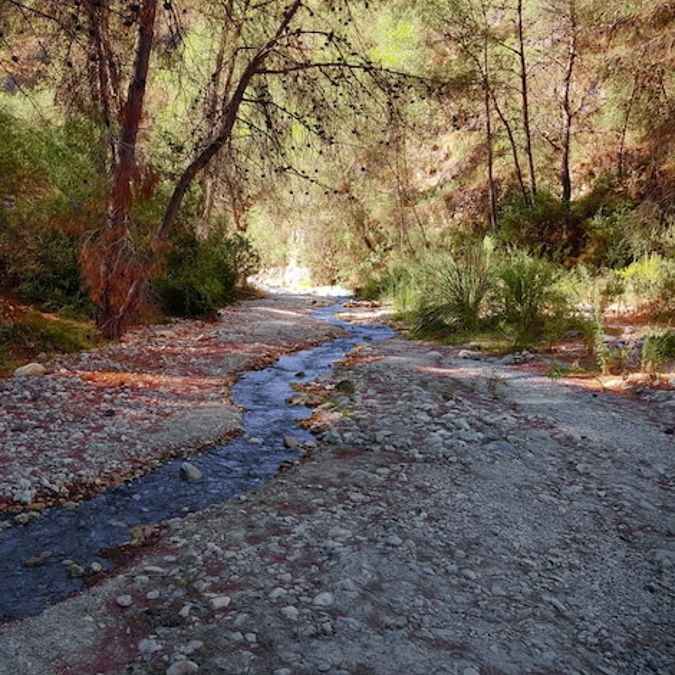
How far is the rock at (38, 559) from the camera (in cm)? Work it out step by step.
Edge pixels: (24, 565), (52, 553)
Real size ≈ 19.1 cm
Size in pixels = √((52 − 24)² + (565 − 553)²) = 30 px
Focal length ≈ 570 px
Depth = focal length × real size / size in pixels = 570 × 19.1 / 30 = 362.9 cm
